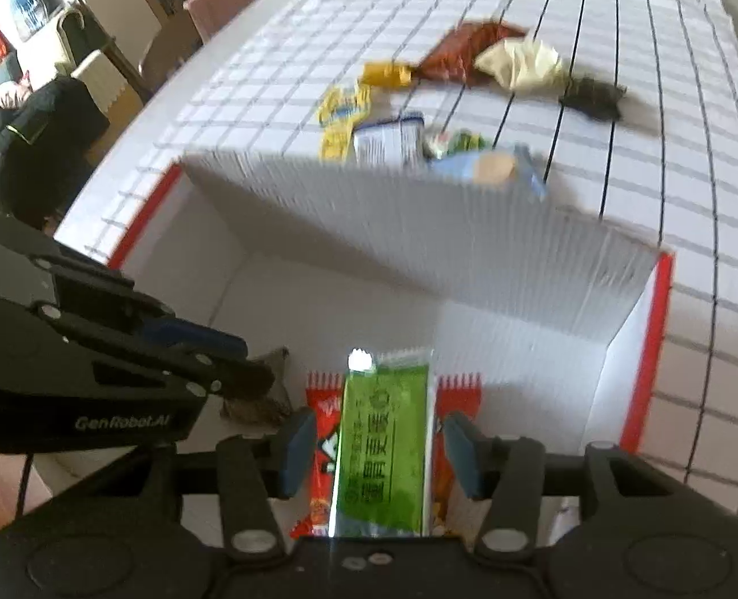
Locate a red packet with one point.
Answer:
(322,445)

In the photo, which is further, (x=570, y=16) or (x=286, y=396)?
(x=570, y=16)

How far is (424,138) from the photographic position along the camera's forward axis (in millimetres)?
329

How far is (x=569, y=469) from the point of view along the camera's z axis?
0.081 m

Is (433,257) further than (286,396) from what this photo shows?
No

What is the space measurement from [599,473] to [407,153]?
0.284 metres

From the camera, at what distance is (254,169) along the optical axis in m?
0.230

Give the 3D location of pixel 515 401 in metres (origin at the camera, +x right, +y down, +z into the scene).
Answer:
(0.083, 0.058, 0.227)

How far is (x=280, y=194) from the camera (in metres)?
0.240

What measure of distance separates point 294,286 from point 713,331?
0.292 metres

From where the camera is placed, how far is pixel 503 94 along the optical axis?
13.63 inches

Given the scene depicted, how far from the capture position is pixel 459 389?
220mm

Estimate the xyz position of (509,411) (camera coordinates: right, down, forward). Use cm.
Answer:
(7.9, 6.3, 22.6)

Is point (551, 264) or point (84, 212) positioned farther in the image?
point (84, 212)

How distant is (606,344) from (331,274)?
0.187 m

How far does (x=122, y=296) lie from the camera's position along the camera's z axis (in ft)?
0.531

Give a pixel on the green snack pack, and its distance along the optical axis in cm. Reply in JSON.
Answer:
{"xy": [385, 439], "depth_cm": 12.8}

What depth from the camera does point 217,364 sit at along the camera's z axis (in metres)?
0.144

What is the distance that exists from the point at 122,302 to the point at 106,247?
0.307m
